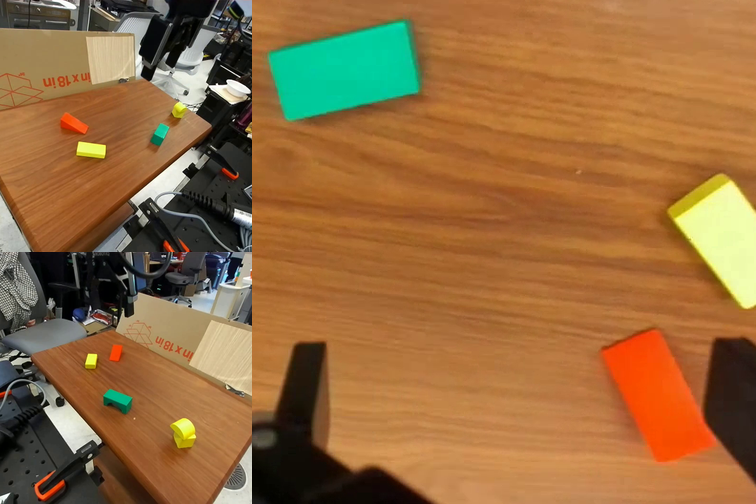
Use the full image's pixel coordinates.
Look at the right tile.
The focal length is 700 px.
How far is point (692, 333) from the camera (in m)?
0.357
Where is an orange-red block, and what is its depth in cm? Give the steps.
Pixel: (658, 394)
Endpoints: (627, 338), (687, 455)
Apparent span = √((687 − 627)² + (455 − 338)²) = 131 px
Physical span ≈ 7.2 cm
Distance = focal length × physical span ÷ apparent span = 700 × 7.2 ÷ 131 = 38.5 cm
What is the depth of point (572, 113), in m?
0.319
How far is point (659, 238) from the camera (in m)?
0.339
